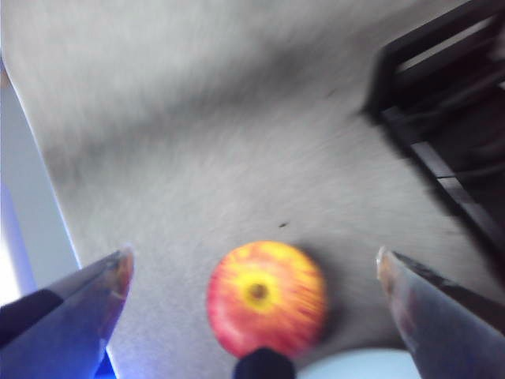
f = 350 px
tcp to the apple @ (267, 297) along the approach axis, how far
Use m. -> 0.06 metres more.
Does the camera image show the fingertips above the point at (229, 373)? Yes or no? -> Yes.
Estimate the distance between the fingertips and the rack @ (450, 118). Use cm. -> My estimate: 20 centimetres.
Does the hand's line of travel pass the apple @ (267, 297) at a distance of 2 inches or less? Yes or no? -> No.
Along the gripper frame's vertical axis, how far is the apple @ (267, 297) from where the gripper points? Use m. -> It's 0.07 metres down.
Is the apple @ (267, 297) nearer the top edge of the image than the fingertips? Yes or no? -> No.
